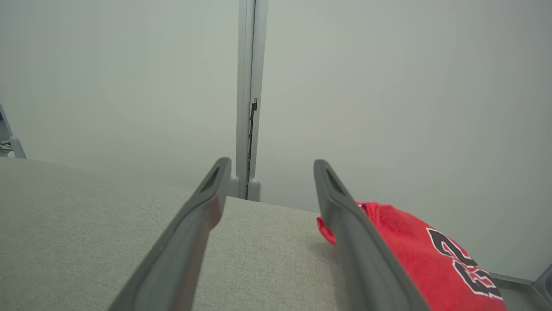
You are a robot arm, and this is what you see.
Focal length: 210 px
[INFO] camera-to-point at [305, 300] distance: 23.8 cm.
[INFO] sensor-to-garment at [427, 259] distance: 23.6 cm.
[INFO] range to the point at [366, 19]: 47.3 cm.
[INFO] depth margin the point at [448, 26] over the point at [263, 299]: 21.7 cm.
